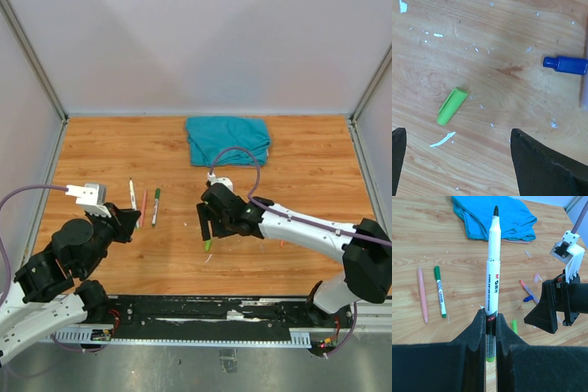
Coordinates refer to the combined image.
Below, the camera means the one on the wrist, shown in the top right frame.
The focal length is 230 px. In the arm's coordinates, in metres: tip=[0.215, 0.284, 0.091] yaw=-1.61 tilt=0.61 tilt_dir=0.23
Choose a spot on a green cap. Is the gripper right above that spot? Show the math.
Green cap: at (451, 105)
Where the gripper would land: (467, 102)
Offset right in the picture ≈ -0.014 m
Offset up in the picture ≈ -0.003 m
Picture right, in the arm's axes = (cos(yaw), sin(yaw)) = (cos(-1.61), sin(-1.61)) = (-0.039, -0.999)
Picture up, in the arm's axes = (-sin(yaw), cos(yaw)) = (0.999, -0.039)
Move = offset right · picture right + offset up · picture up = -0.014 · (-0.039, -0.999) + (-0.003) · (0.999, -0.039) = (-0.002, 0.014) m
Goal = tip + move = (0.215, 0.284) + (-0.002, 0.014) = (0.213, 0.298) m
Distance to move = √((-0.002)² + 0.014²) = 0.014 m
Lined up (within 0.02 m)? 0.014 < 0.02, so yes
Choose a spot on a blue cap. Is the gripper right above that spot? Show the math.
Blue cap: at (565, 64)
Where the gripper would land: (467, 102)
Offset right in the picture ≈ 0.083 m
Offset up in the picture ≈ 0.040 m
Picture right, in the arm's axes = (cos(yaw), sin(yaw)) = (cos(-1.61), sin(-1.61)) = (-0.039, -0.999)
Picture up, in the arm's axes = (-sin(yaw), cos(yaw)) = (0.999, -0.039)
Move = offset right · picture right + offset up · picture up = 0.083 · (-0.039, -0.999) + 0.040 · (0.999, -0.039) = (0.037, -0.084) m
Goal = tip + move = (0.215, 0.284) + (0.037, -0.084) = (0.252, 0.200) m
Distance to move = √(0.037² + (-0.084)²) = 0.092 m
Lined up (within 0.02 m)? 0.092 ≥ 0.02, so no
